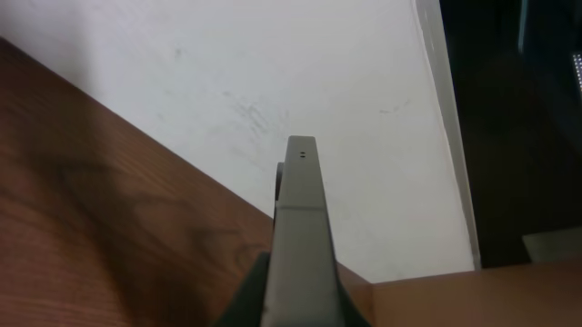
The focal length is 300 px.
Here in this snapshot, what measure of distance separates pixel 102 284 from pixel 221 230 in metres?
0.199

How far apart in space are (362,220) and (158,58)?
0.509m

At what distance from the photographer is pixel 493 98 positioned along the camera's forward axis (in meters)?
0.437

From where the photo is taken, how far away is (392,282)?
43.27 inches

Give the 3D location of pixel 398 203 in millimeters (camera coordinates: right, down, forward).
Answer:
(209, 79, 585)

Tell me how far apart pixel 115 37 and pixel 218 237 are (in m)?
0.311

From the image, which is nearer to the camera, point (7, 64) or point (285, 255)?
point (285, 255)

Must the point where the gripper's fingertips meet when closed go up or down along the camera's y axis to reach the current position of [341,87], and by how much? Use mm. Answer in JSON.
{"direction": "up", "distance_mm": 122}

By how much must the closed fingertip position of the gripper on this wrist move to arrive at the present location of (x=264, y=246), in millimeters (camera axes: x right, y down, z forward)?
(-56, 128, 484)

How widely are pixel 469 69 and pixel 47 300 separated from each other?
20.61 inches

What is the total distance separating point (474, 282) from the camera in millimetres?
955

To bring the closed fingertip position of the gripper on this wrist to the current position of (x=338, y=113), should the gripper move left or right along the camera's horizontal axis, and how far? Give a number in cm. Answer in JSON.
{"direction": "right", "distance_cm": 5.8}

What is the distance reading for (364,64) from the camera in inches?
12.34

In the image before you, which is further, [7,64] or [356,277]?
[356,277]

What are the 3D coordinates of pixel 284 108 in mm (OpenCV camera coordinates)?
(-11, -69, 367)

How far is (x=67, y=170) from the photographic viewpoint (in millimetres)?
303

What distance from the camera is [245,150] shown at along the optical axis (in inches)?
17.19

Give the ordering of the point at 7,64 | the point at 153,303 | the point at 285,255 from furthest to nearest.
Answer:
the point at 153,303
the point at 7,64
the point at 285,255

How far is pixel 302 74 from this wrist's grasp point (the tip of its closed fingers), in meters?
0.266

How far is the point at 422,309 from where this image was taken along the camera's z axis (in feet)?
3.268

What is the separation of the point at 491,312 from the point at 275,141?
36.28 inches

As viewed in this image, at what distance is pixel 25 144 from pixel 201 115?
0.175m

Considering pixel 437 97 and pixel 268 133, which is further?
pixel 268 133

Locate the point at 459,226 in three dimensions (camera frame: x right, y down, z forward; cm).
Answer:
(38.9, 14.6, 68.7)

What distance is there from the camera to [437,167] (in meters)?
0.482

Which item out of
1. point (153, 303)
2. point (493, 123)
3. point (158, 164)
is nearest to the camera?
point (153, 303)

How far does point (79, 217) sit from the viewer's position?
301 mm
